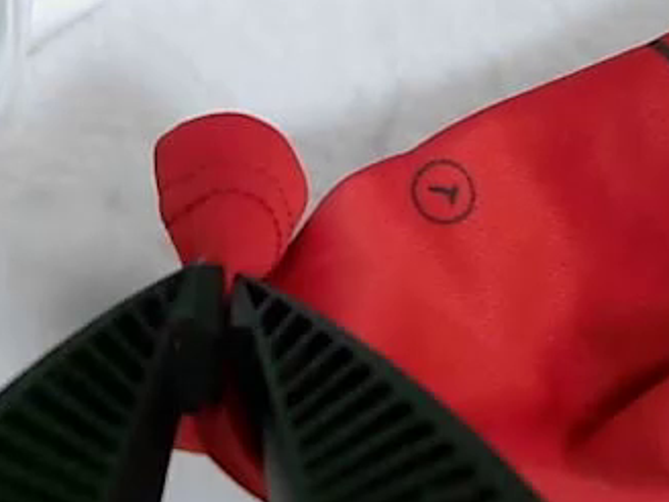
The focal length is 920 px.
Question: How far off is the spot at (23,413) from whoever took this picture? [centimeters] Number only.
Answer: 9.9

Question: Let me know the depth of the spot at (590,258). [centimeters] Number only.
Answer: 18.1

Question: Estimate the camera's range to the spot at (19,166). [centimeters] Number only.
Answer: 19.9

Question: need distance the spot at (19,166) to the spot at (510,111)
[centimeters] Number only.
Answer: 10.6

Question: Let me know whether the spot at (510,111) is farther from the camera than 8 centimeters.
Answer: yes

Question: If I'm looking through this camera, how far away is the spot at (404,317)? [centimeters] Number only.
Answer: 17.1

